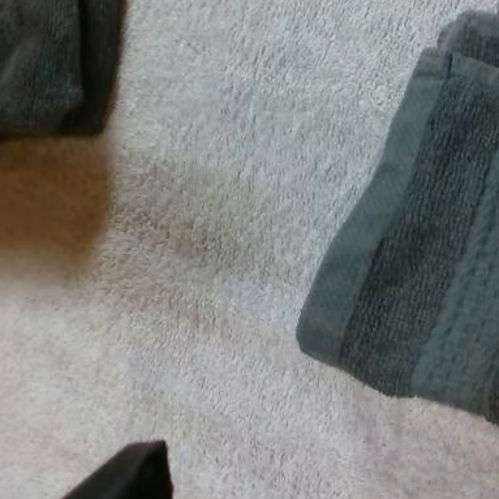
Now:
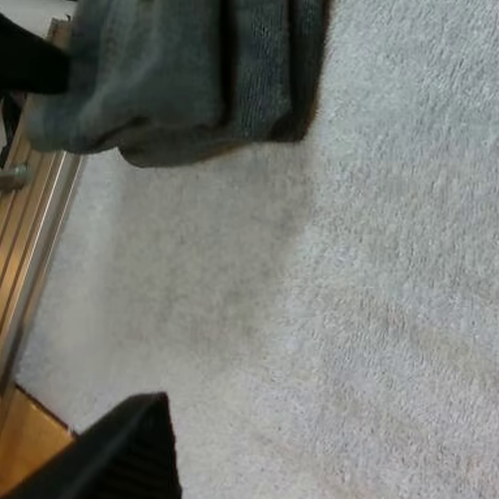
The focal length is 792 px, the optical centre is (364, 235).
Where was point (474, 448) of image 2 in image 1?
[288, 440]
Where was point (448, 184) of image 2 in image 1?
[255, 173]
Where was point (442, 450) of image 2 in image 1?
[256, 445]
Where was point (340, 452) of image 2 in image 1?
hidden
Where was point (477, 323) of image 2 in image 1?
[287, 313]
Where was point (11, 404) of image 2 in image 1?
out of view
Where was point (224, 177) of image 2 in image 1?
[18, 176]
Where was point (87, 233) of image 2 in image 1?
out of view
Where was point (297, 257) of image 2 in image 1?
[100, 257]
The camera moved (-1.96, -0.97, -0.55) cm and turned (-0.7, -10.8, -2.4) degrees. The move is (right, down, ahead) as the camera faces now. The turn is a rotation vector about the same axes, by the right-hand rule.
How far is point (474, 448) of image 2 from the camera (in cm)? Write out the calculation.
Match in image 1: (288, 440)
Lens distortion: small
With the camera's turn undone = (288, 440) rotated by (0.7, 10.8, 2.4) degrees = (429, 429)
Parallax in x = 429 - 474 = -45 px
Pixels from centre = 429 - 364 = 65 px
Depth = (focal length * move right - pixels from centre * move ahead) / parallax = (792 * (-1.96) - 65 * (-0.55)) / (-45) = (-1552.32 - (-35.75)) / (-45) = -1516.57 / (-45) = 33.7 cm
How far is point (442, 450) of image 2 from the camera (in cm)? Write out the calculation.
Match in image 1: (256, 445)
Lens distortion: small
With the camera's turn undone = (256, 445) rotated by (0.7, 10.8, 2.4) degrees = (398, 431)
Parallax in x = 398 - 442 = -44 px
Pixels from centre = 398 - 364 = 34 px
Depth = (focal length * move right - pixels from centre * move ahead) / parallax = (792 * (-1.96) - 34 * (-0.55)) / (-44) = (-1552.32 - (-18.7)) / (-44) = -1533.62 / (-44) = 34.9 cm
